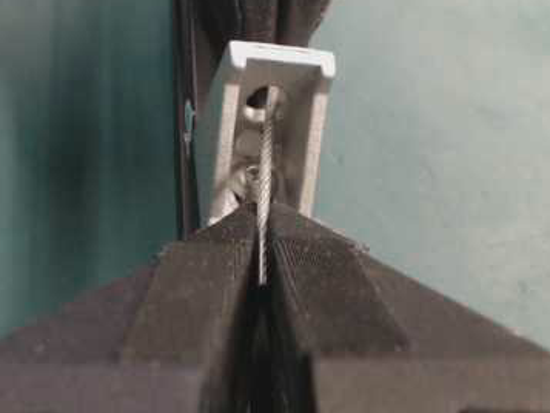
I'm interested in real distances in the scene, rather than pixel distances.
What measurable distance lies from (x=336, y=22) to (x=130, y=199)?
0.09m

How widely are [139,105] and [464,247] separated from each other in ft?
0.34

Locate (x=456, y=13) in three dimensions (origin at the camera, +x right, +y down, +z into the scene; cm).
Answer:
(5.2, -5.6, 28.5)

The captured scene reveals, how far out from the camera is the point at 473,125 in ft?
0.86

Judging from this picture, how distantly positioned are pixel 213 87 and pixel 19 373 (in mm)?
114

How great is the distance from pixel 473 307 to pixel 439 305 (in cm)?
7.3

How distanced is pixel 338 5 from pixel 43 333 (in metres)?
0.21

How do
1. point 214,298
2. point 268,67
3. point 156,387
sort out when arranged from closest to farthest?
point 156,387
point 214,298
point 268,67

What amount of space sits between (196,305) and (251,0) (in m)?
0.10

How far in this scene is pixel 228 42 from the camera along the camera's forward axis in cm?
18.0

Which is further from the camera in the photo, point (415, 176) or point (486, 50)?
point (486, 50)

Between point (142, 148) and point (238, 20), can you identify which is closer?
point (238, 20)

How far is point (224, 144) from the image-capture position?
0.559ft

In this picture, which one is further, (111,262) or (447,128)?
(447,128)

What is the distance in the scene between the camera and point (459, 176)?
252 mm

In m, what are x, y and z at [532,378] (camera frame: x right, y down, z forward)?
(0.017, 0.011, 0.066)

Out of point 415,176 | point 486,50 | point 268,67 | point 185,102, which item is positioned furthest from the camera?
point 486,50

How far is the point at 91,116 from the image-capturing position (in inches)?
8.94

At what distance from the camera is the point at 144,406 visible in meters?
0.06

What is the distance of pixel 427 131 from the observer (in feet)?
0.84

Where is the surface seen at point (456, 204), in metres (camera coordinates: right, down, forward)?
(0.045, -0.001, 0.247)

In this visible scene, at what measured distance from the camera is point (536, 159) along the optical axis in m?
0.26

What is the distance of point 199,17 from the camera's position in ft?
0.65
